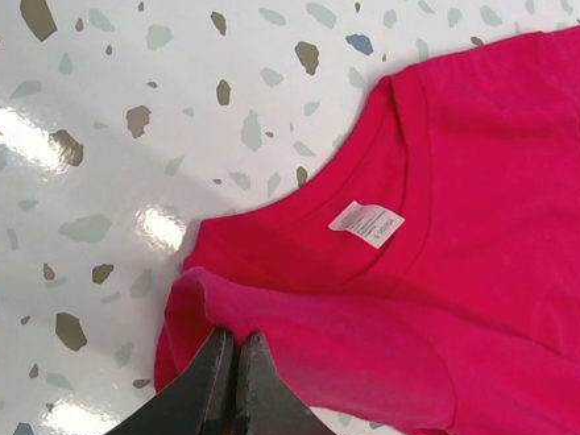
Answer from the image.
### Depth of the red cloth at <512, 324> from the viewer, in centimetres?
Its depth is about 37.7 cm.

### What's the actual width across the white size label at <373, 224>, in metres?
Close to 0.023 m.

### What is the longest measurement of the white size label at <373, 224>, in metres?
I'd say 0.035 m.

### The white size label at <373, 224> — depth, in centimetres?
It's 32.0 cm away.

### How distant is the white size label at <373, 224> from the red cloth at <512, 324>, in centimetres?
Approximately 14.6 cm.

